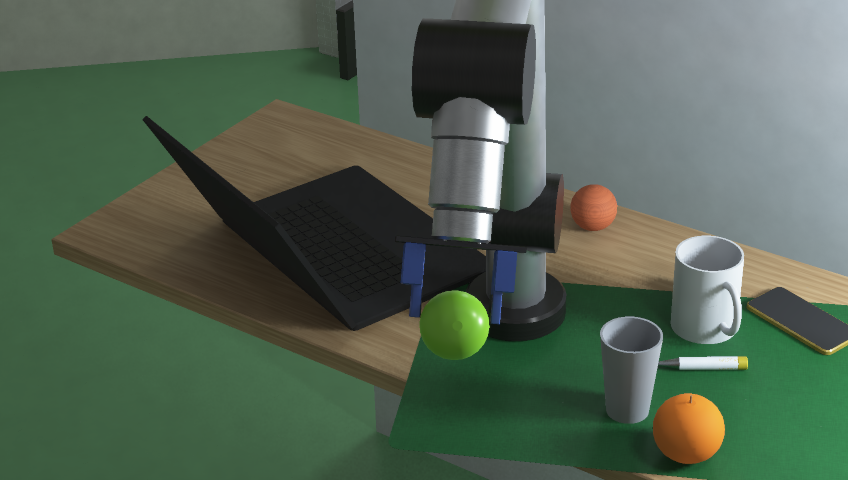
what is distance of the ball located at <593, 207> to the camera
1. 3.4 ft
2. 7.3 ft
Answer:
2
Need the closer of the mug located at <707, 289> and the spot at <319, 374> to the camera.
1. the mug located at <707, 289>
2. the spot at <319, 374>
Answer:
1
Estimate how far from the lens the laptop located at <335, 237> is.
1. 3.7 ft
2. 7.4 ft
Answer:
2
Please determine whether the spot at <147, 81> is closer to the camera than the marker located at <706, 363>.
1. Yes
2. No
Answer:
2
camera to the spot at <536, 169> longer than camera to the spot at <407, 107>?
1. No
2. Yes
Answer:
1
